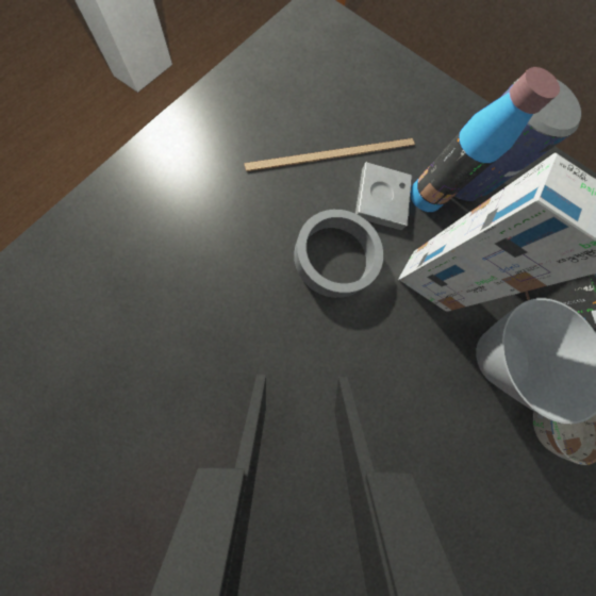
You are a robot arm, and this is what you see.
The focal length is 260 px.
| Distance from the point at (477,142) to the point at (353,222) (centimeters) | 12.8 |
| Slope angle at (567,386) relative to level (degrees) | 66 |
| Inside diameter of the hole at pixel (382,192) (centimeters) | 3.0 |
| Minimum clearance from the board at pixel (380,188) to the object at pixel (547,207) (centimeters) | 3.1 |
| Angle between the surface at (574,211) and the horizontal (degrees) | 0 |
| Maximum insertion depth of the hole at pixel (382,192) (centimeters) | 0.3 |
